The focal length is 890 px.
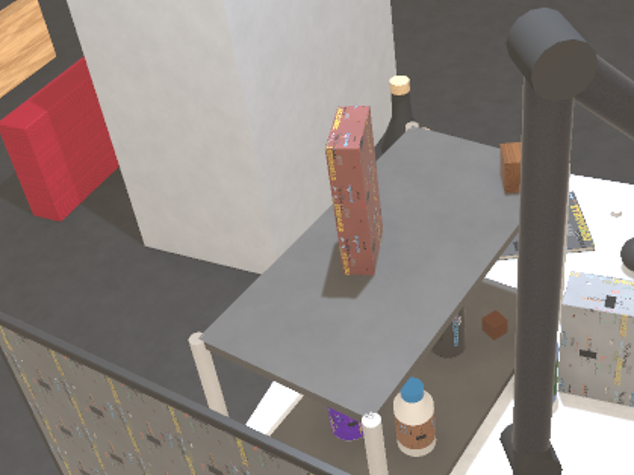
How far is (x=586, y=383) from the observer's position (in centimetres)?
120.4

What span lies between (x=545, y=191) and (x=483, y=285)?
679 millimetres

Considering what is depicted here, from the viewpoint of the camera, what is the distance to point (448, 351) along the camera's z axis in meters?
1.28

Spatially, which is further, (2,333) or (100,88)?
(100,88)

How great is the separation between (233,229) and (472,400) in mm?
1287

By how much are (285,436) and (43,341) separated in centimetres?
51.0

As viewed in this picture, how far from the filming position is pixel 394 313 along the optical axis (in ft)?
3.33

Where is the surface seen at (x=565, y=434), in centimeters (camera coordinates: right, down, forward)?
(32.7, 26.0, 118.2)

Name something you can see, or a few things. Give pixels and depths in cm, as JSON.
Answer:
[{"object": "bottle", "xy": [415, 419], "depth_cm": 112.5}, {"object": "box", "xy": [354, 189], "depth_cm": 98.8}]

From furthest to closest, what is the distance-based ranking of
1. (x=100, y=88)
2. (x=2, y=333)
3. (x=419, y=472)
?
(x=100, y=88), (x=419, y=472), (x=2, y=333)

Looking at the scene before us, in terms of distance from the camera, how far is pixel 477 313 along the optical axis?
1.35 m

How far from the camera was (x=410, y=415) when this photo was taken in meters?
1.12

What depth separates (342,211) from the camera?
39.80 inches

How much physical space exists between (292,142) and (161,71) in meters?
0.41

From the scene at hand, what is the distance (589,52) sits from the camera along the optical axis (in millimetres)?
643

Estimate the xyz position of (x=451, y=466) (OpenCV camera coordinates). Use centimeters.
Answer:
(17.3, 29.4, 115.8)

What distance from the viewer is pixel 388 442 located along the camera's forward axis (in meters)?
1.20
